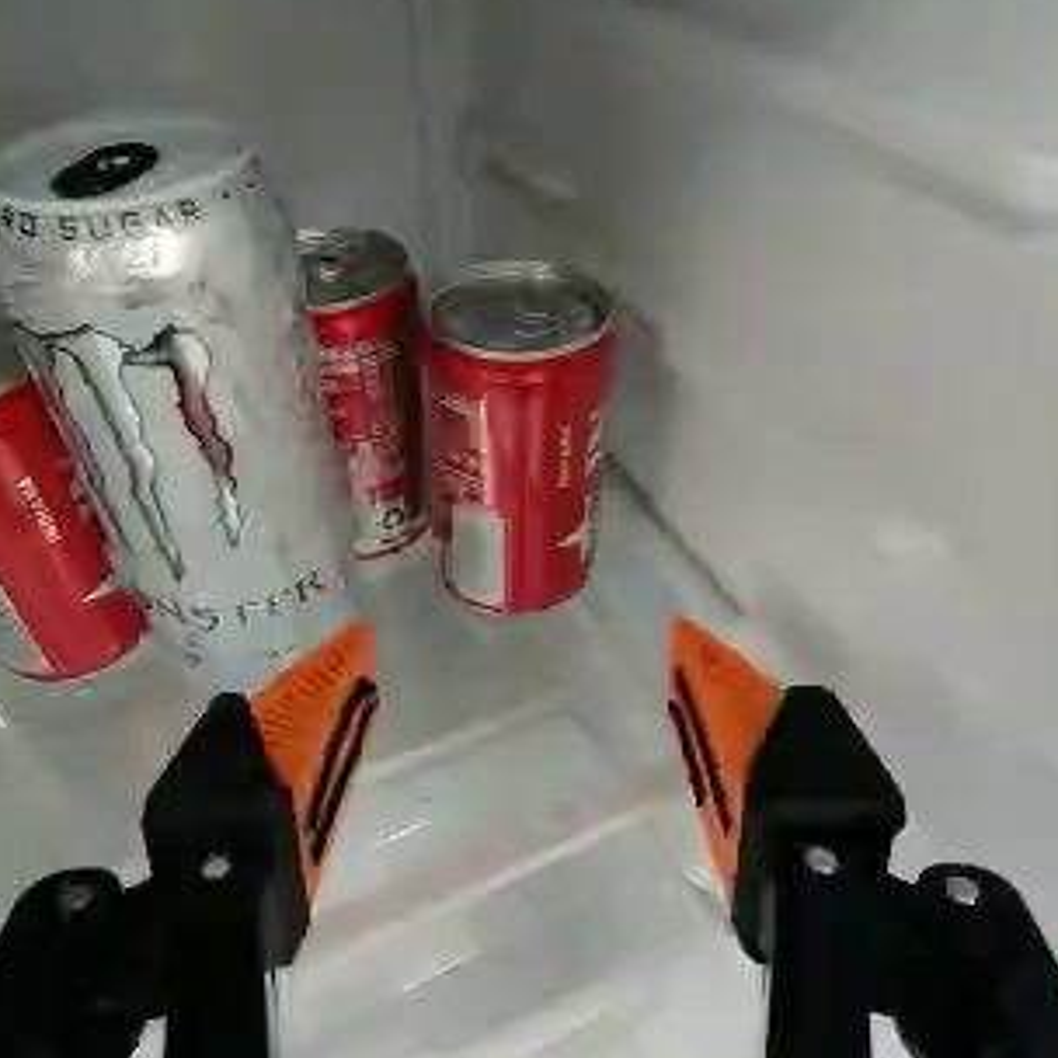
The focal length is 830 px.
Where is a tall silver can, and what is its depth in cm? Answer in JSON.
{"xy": [179, 408], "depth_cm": 18.5}
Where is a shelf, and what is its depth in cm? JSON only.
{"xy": [471, 979], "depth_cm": 36.9}
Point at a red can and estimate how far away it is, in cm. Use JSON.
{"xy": [523, 436], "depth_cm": 23.3}
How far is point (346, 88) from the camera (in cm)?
35.3
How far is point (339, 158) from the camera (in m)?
0.370
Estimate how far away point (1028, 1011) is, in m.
0.102
